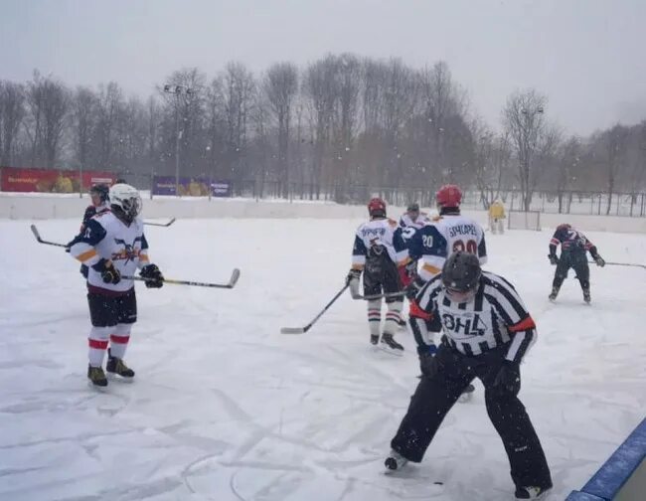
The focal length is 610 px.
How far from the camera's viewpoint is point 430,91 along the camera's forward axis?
48188 millimetres

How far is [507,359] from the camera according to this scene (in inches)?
128

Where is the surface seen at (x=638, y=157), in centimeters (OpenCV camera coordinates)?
(2151, -633, 4134)

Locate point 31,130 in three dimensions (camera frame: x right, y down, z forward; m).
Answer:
(-11.19, -4.59, 23.27)

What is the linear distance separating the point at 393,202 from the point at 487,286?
1477 inches

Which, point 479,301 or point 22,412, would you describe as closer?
point 479,301

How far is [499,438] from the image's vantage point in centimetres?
408

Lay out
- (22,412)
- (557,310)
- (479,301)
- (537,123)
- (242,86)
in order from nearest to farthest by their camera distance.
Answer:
1. (479,301)
2. (22,412)
3. (557,310)
4. (537,123)
5. (242,86)

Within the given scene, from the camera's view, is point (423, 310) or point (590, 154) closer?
point (423, 310)

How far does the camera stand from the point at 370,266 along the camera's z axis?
6.47 meters

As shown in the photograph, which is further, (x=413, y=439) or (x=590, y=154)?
(x=590, y=154)

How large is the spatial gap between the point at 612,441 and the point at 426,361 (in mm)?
1627

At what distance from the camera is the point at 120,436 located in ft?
13.0

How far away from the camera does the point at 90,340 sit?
187 inches

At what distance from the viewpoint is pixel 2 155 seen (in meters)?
26.2

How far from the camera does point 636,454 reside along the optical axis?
2.23 metres

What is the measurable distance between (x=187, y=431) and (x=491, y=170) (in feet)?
134

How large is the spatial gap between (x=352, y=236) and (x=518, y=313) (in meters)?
17.8

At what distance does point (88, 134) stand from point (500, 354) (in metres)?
39.0

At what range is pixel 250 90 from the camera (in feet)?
155

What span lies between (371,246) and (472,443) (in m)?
2.81

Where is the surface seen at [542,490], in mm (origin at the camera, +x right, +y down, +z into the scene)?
(1161, 1271, 3213)

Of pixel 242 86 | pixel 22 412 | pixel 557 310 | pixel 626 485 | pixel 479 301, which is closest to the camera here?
pixel 626 485
